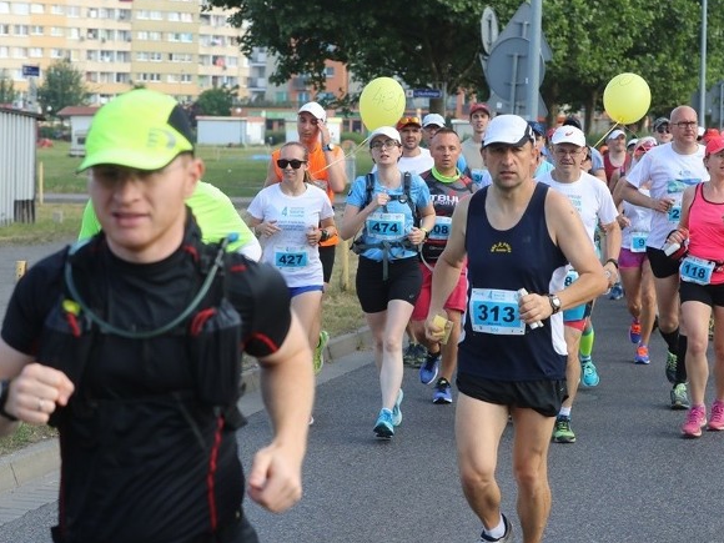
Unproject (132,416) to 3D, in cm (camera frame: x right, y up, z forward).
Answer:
(-45, -29, 329)

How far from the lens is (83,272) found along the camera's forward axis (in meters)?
3.30

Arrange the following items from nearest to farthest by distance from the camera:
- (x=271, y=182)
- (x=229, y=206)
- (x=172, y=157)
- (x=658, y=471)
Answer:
(x=172, y=157) < (x=229, y=206) < (x=658, y=471) < (x=271, y=182)

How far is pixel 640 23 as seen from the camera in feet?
134

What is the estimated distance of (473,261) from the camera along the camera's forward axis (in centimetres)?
632

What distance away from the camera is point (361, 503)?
8.07m

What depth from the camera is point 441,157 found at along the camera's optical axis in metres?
10.8

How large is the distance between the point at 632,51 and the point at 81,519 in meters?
52.0

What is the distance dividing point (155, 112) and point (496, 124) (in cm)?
338

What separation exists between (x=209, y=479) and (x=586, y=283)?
3.07 meters

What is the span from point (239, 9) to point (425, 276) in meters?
26.2

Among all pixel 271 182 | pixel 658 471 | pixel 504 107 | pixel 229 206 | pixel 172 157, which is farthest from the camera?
pixel 504 107

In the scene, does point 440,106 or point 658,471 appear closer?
point 658,471

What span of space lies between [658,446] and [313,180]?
133 inches

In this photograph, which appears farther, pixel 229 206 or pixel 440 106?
pixel 440 106

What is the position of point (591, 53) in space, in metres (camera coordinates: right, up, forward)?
(5.02, 4.79, 36.06)

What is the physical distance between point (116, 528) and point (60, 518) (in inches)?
7.5

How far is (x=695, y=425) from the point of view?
9812 mm

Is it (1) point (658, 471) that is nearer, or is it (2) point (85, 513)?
(2) point (85, 513)

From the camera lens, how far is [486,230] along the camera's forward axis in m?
6.30

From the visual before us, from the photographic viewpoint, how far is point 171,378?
3274 millimetres

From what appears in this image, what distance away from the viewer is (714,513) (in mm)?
7758

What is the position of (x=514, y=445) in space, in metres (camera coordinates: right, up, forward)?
(0.57, -0.65, 6.18)
